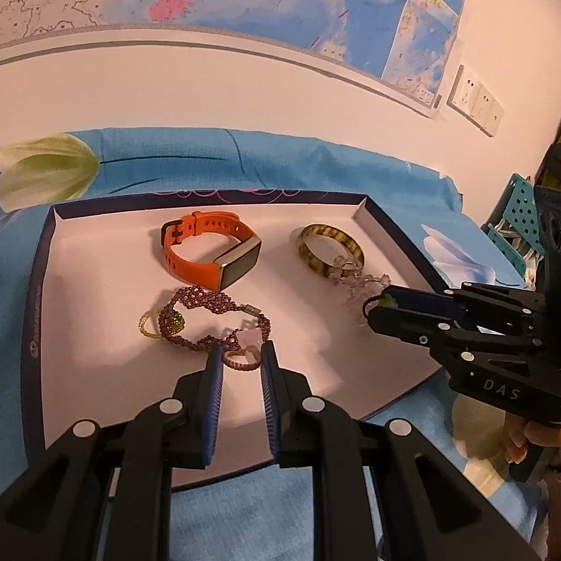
Looking at the orange watch, how wide is it? In mm, please.
63 millimeters.
How far away does the orange watch sit from the point where this was shot? In mm, please.
179 millimeters.
